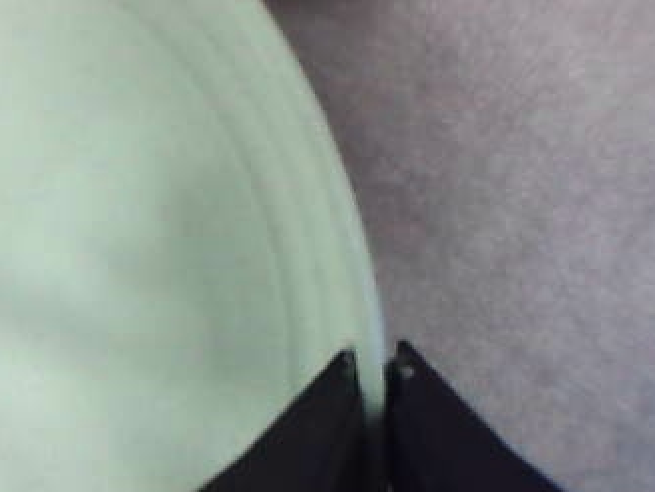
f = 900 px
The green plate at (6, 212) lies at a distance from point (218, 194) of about 53 millimeters.
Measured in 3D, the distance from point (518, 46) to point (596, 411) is 103 millimeters.
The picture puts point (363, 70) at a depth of 261 millimeters.
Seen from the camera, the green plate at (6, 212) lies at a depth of 196 millimeters.
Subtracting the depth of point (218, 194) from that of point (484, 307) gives 83 millimeters.
